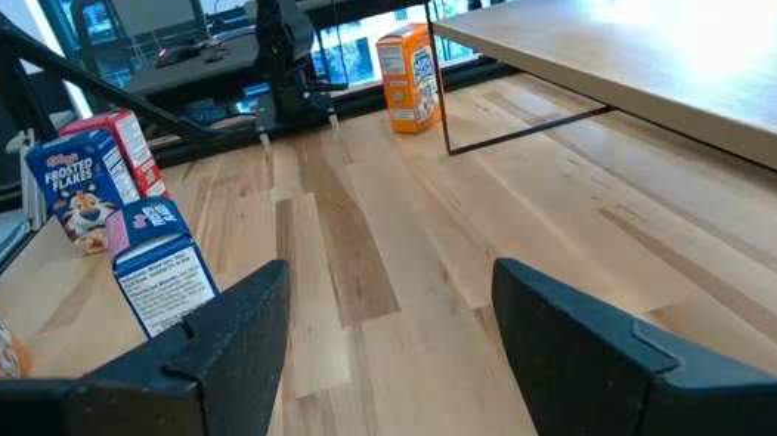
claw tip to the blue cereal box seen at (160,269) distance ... 16.3 cm
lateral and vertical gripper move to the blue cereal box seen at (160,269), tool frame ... left by 10.4 cm / down by 6.0 cm
